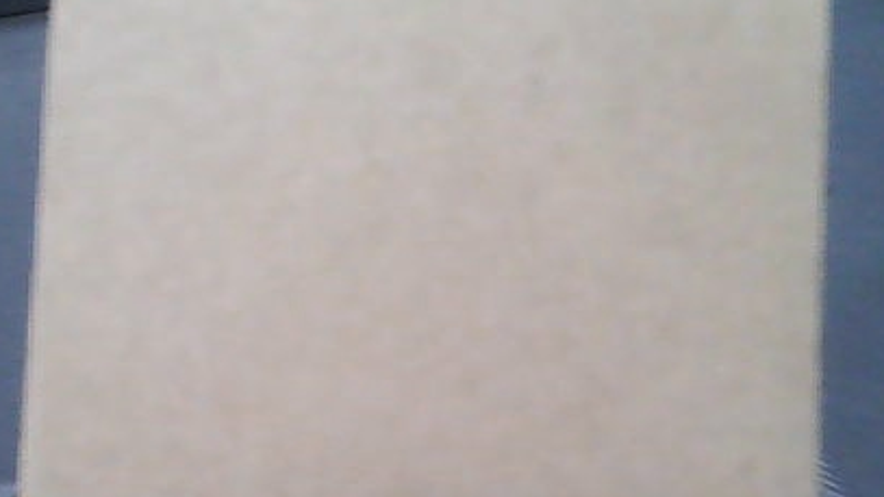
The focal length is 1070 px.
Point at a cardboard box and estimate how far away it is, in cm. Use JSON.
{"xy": [424, 294], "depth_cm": 7.5}
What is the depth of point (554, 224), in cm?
7.4
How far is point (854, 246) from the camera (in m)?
0.63
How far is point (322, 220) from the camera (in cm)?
7.6
